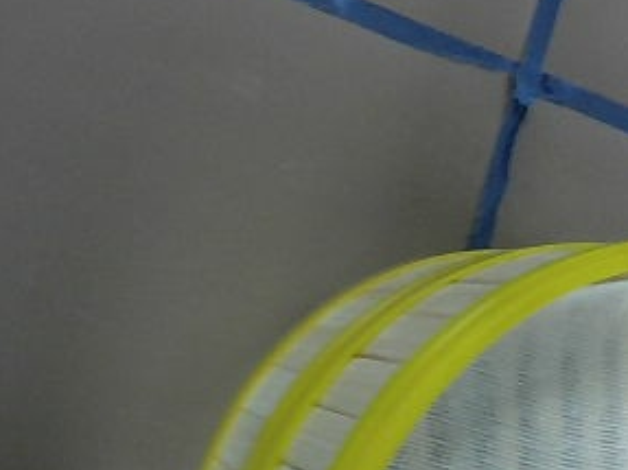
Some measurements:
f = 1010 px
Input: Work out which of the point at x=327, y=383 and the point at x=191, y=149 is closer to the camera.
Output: The point at x=327, y=383, by the look of it.
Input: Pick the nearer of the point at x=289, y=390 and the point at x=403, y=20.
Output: That's the point at x=289, y=390.
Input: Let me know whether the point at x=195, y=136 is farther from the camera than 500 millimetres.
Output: No.
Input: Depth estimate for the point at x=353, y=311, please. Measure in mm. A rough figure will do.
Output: The depth is 334 millimetres.
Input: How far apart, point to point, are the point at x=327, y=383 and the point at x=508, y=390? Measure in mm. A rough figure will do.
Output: Close to 52 millimetres.
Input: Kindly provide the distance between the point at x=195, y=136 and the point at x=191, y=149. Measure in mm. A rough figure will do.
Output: They're about 5 millimetres apart.
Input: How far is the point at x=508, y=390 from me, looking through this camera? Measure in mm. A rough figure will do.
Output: Close to 286 millimetres.
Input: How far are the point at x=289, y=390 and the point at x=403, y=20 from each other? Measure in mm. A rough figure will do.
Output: Somewhere around 149 millimetres.
